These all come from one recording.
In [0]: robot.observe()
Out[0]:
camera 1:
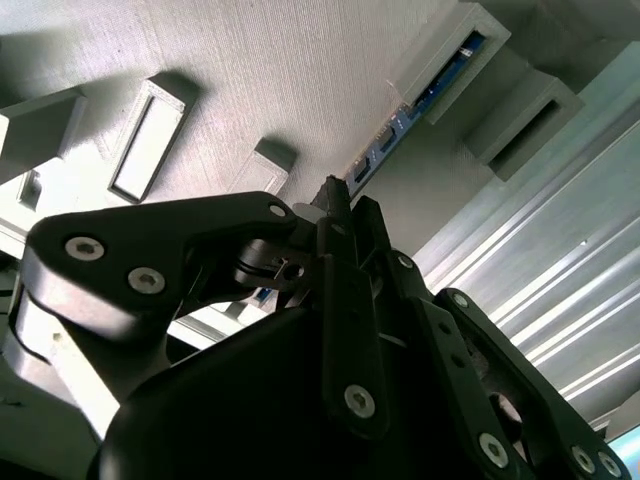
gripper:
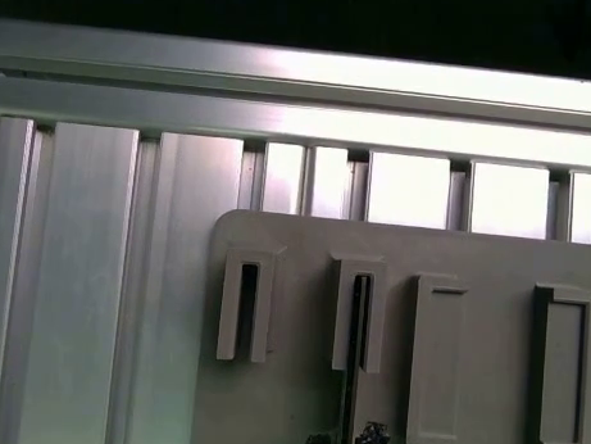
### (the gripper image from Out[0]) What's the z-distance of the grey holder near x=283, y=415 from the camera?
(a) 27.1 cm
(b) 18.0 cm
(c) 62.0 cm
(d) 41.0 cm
(b) 18.0 cm

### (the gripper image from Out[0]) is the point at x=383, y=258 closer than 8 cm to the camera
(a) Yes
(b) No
(b) No

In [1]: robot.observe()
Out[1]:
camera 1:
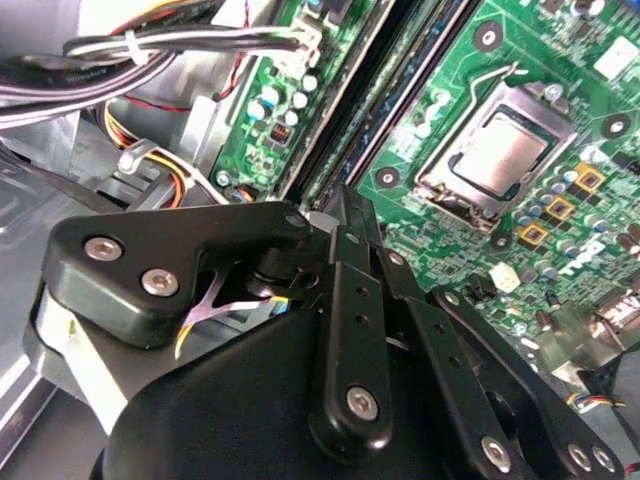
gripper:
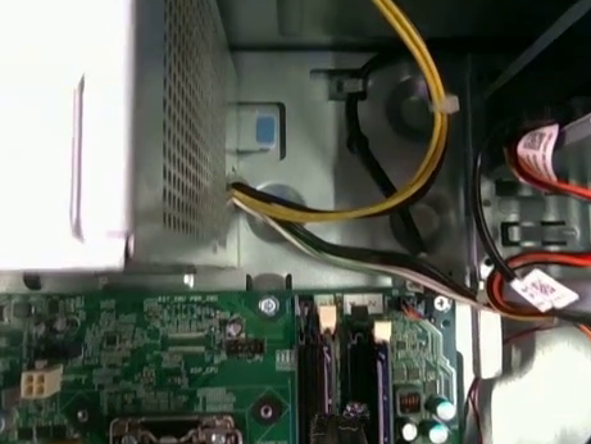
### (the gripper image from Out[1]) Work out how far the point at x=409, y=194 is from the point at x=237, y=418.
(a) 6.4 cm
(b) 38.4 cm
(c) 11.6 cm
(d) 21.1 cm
(c) 11.6 cm

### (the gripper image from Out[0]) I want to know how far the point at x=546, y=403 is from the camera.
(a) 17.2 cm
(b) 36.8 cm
(a) 17.2 cm

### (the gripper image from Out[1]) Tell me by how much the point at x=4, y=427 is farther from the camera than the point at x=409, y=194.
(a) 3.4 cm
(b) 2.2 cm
(a) 3.4 cm

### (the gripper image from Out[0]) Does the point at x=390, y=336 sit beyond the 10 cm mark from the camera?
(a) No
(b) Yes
(b) Yes

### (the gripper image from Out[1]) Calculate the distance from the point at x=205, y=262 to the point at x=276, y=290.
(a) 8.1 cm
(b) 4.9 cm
(a) 8.1 cm

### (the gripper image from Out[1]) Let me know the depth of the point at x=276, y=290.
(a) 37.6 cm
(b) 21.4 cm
(b) 21.4 cm

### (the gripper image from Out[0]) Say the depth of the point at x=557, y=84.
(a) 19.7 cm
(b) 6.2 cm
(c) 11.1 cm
(a) 19.7 cm

